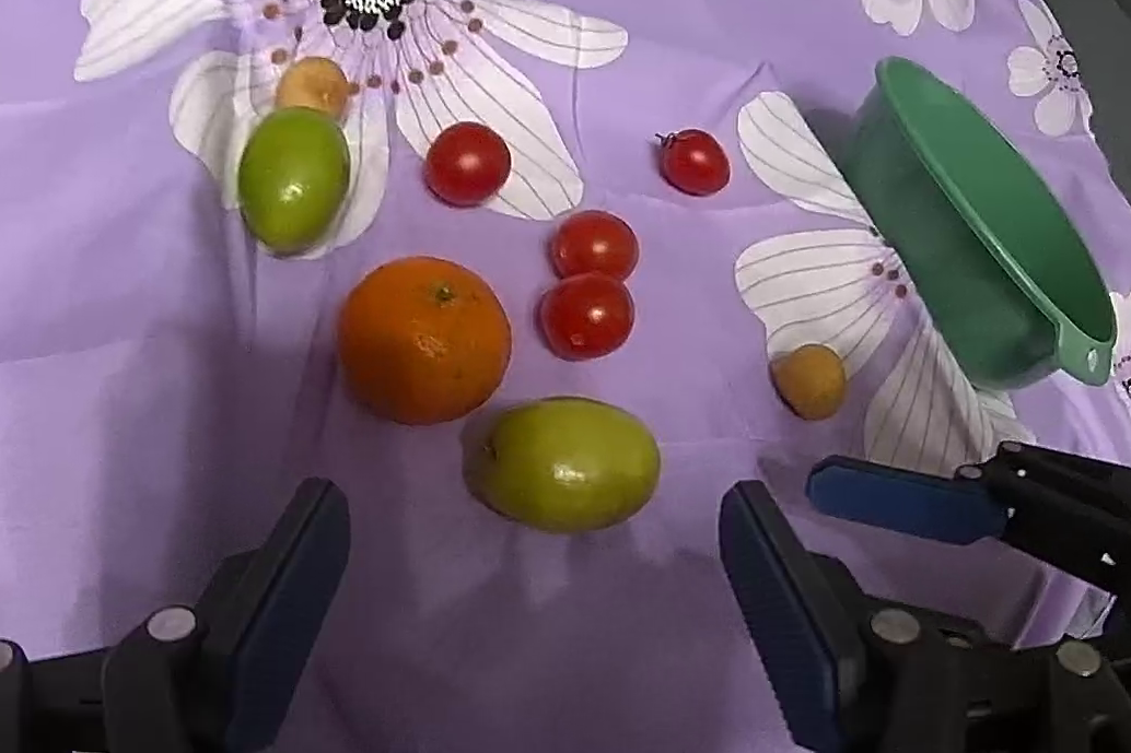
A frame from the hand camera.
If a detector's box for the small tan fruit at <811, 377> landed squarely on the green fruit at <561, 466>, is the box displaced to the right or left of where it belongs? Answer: left
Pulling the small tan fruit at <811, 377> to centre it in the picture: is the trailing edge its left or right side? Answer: right
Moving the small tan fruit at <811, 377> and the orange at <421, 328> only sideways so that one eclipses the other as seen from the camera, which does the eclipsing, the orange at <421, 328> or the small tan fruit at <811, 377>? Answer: the orange
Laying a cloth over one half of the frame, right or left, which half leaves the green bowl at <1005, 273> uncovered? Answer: left
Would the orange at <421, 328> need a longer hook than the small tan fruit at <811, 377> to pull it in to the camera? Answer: no
